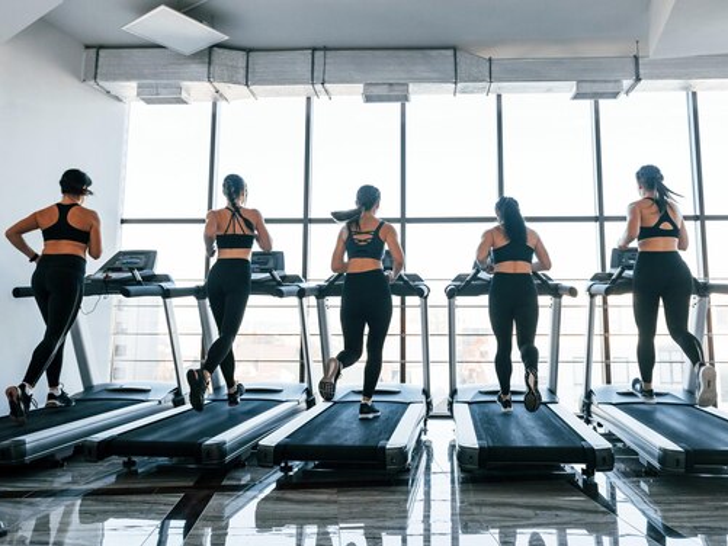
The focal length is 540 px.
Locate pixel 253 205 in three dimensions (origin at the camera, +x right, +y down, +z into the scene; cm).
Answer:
(-109, -67, 540)

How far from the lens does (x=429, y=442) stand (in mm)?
3496

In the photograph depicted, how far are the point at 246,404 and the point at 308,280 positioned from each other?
1690 mm

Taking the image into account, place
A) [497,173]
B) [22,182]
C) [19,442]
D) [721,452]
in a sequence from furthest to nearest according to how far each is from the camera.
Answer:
1. [497,173]
2. [22,182]
3. [19,442]
4. [721,452]

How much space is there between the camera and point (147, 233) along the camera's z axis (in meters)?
5.48

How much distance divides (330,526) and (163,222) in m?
4.24

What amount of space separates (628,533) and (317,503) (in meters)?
1.17

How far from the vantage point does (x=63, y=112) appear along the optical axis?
15.6ft

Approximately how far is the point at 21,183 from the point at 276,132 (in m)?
2.27

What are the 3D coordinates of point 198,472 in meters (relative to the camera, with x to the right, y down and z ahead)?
(-0.83, 1.00, 2.75)

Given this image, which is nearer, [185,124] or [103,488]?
[103,488]

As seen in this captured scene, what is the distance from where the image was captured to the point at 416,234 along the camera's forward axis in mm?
5225

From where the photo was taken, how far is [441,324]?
5228mm

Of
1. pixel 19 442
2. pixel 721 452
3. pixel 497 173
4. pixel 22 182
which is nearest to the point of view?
pixel 721 452

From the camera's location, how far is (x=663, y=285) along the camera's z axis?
3019mm

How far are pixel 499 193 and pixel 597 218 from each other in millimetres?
963

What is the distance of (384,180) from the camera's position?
5.31 meters

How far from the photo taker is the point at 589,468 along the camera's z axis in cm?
235

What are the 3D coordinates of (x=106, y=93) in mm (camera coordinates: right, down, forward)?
(-2438, -1708, 5280)

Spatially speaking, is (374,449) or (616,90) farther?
(616,90)

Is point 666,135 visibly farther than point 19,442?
Yes

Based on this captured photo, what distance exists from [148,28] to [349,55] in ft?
5.35

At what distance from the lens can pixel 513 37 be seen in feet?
15.3
